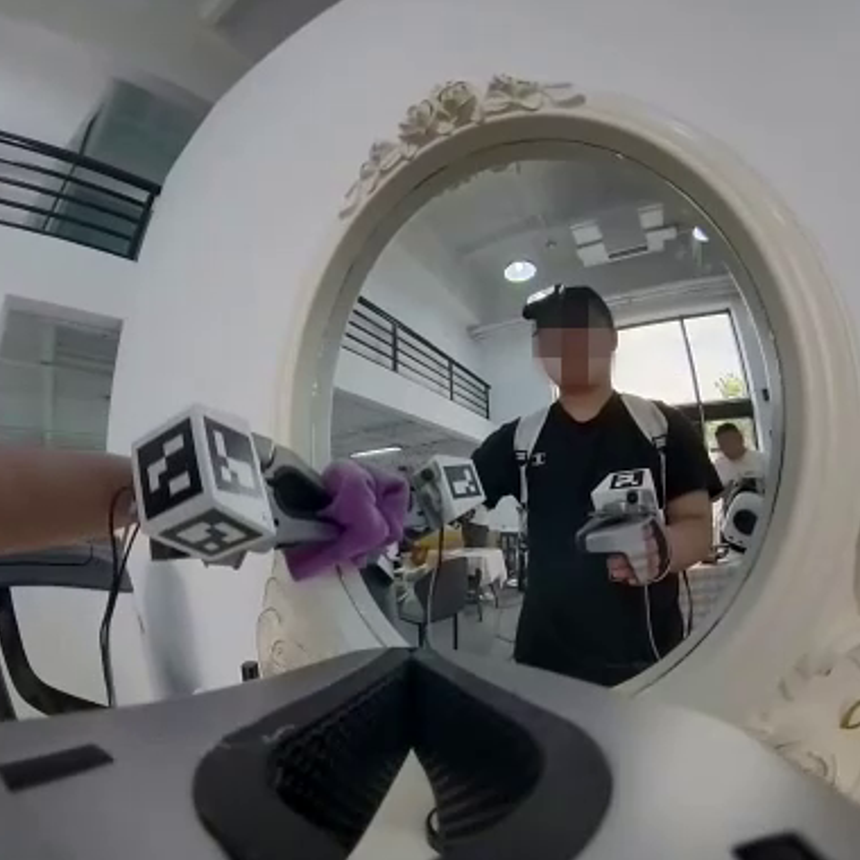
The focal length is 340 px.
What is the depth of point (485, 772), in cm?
6.7
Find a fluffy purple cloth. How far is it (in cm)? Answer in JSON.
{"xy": [370, 496], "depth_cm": 33.0}
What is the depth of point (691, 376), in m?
4.461
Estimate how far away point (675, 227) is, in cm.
365.7
